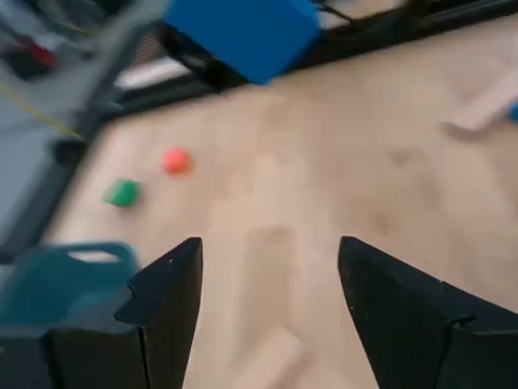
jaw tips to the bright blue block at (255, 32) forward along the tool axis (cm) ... 2.4
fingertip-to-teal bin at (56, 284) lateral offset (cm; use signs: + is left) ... +20.3
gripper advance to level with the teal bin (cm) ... 21.3
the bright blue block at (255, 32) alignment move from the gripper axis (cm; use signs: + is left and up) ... (+0.6, +6.7)
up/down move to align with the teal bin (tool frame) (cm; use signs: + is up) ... -15.3
